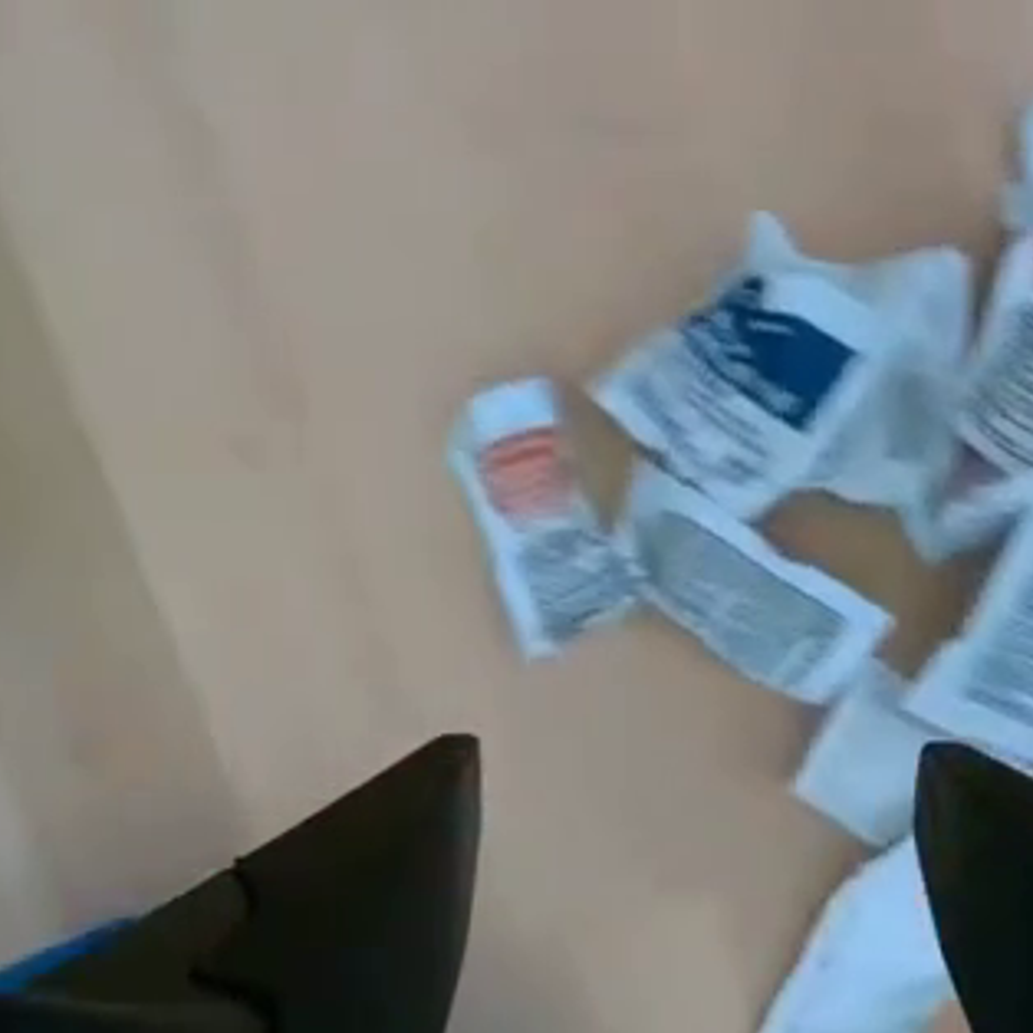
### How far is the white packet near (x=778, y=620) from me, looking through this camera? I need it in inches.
Its depth is about 8.6 inches.

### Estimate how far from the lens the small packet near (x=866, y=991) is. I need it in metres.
Approximately 0.235 metres.

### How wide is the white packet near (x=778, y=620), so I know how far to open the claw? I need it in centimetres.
It's about 2.4 centimetres across.

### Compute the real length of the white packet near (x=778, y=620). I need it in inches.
Somewhere around 2.3 inches.

